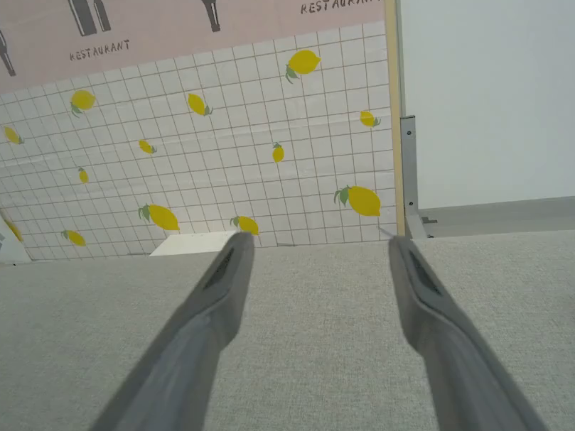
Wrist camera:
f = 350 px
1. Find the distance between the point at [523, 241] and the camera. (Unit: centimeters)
Maybe 37.3 cm.
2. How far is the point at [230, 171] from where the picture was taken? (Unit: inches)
The point at [230, 171] sits about 37.6 in away.
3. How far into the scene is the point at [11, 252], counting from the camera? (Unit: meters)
Approximately 1.283 m.
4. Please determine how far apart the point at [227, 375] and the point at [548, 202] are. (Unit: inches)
It's about 43.5 in.
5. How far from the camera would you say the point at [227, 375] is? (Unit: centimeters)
26.6 cm from the camera.
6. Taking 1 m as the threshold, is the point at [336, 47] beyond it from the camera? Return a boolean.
False
